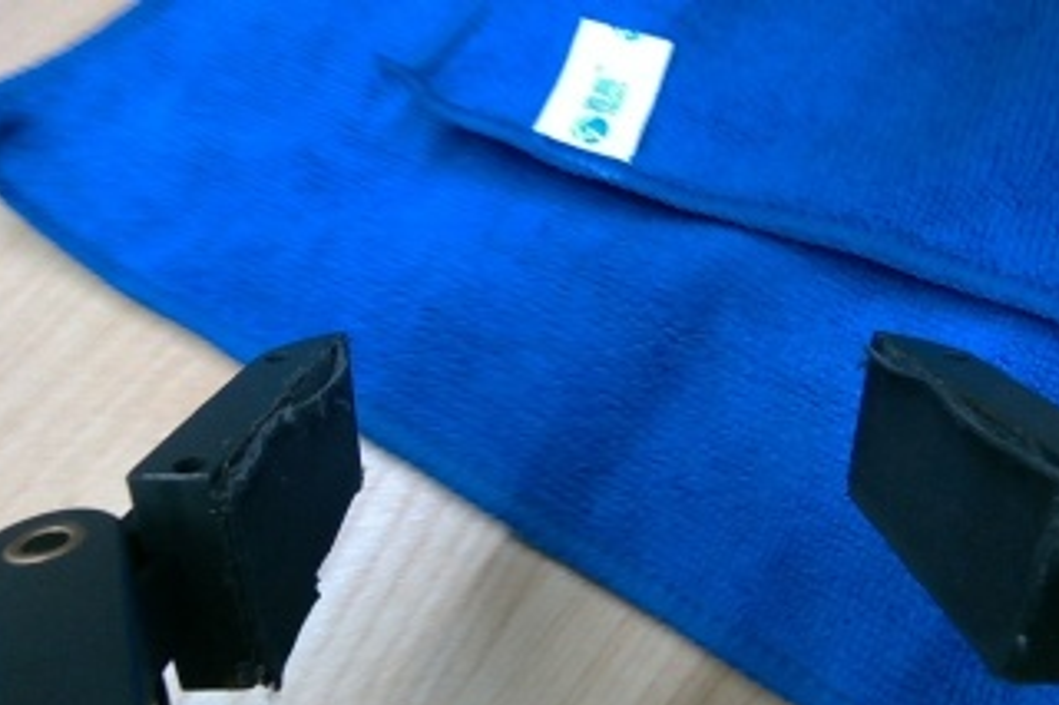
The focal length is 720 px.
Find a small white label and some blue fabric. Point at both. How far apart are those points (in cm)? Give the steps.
Small white label: pixel (603, 91), depth: about 15.8 cm
Blue fabric: pixel (954, 173), depth: about 13.9 cm
Gap across the image: about 7.1 cm
Depth gap = 15.8 - 13.9 = 1.9 cm
Distance = sqrt(gap across the image^2 + depth gap^2) = sqrt(7.1^2 + 1.9^2) = 7.3 cm
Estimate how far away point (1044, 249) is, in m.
0.132
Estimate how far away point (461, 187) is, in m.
0.156
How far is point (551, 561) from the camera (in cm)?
12.5
